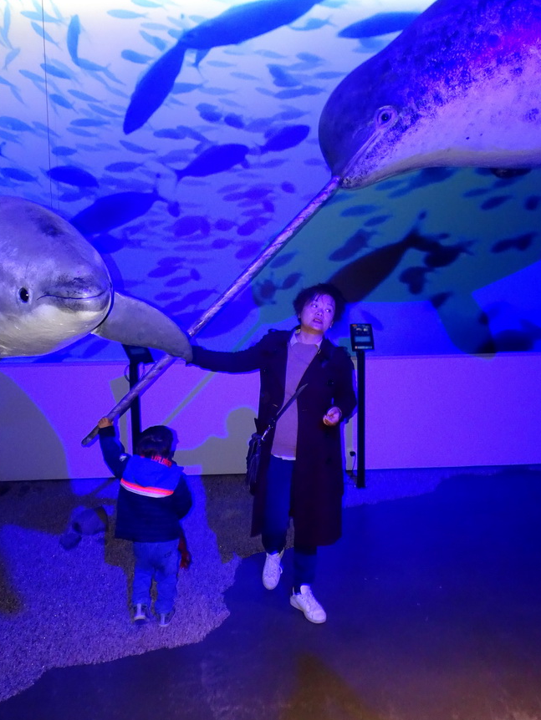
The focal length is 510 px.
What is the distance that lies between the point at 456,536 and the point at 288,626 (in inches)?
51.7

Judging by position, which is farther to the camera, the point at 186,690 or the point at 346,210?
the point at 346,210

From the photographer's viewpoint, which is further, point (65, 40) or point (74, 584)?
point (65, 40)

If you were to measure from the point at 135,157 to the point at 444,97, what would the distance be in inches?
122

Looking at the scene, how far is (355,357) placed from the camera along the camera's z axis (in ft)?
13.6

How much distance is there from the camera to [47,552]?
313 cm

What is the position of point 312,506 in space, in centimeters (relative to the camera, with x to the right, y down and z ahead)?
(19, 66, 233)

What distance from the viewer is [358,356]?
3867mm

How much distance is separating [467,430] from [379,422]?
2.49 ft

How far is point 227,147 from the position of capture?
13.6 ft

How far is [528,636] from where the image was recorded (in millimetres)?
2314

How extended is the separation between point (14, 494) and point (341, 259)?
318 cm

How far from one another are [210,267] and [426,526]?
2.67m

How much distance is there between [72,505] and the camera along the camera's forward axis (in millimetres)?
3734

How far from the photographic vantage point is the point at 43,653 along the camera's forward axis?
2.27 m

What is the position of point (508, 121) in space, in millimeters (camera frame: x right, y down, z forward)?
(805, -807, 1703)

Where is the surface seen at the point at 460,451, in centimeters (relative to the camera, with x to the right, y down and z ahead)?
(159, 76, 428)

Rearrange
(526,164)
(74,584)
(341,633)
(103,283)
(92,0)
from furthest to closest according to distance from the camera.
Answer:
(92,0), (74,584), (341,633), (526,164), (103,283)

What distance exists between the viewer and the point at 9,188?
429 cm

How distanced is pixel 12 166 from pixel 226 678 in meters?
4.02

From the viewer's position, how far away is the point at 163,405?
4.12m

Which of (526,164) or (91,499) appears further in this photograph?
(91,499)

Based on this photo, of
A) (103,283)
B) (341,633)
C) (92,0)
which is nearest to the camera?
(103,283)
